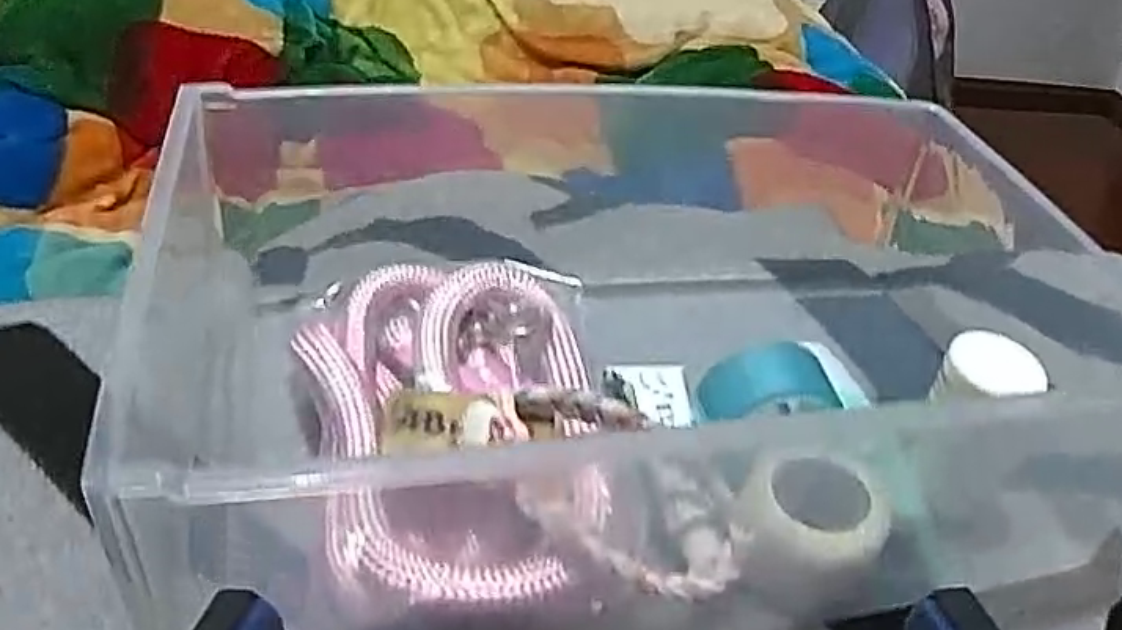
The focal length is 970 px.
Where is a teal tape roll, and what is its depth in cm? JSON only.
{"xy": [775, 374], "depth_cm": 24.9}
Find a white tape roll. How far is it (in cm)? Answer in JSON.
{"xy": [811, 516], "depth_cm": 19.5}
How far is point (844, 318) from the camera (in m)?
0.339
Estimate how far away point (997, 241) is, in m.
0.297
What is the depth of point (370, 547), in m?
0.165
